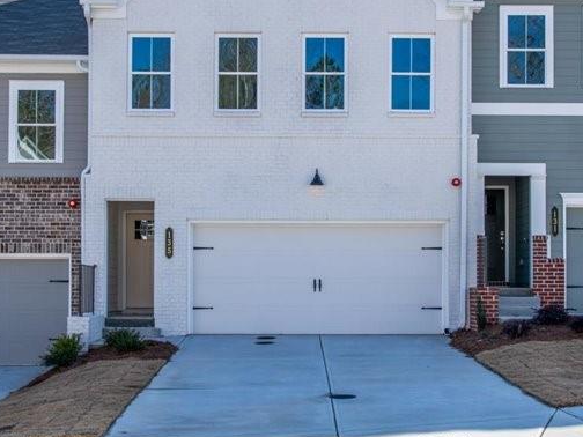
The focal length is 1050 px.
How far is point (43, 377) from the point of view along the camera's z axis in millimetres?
18005

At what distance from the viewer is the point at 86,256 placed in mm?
20151

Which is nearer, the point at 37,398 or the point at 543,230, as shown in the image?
the point at 37,398

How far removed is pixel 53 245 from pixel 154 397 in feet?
22.2

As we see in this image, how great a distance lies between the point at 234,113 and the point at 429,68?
3.90 metres

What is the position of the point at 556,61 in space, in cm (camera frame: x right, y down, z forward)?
(528, -312, 2069)

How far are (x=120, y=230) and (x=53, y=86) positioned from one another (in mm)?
3384

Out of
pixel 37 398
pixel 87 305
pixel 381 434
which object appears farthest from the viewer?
pixel 87 305

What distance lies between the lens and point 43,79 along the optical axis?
68.3 feet

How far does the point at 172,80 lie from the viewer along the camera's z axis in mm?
20109

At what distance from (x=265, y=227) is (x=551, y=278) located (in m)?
5.68

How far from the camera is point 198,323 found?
20.5m

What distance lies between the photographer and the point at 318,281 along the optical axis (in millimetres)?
20533

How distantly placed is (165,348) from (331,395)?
5.01 m

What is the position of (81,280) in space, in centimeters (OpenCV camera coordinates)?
(-398, 117, 1989)

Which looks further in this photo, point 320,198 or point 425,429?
point 320,198

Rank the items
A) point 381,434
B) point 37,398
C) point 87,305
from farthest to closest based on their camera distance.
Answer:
point 87,305
point 37,398
point 381,434

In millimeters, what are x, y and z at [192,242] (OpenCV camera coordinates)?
(-1928, 458, 20411)

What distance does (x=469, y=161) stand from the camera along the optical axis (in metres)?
20.2

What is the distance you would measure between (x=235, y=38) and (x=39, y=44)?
413cm

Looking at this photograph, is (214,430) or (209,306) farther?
(209,306)

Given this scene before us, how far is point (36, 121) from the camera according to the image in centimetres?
2079

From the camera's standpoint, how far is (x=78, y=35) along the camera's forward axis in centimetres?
2155
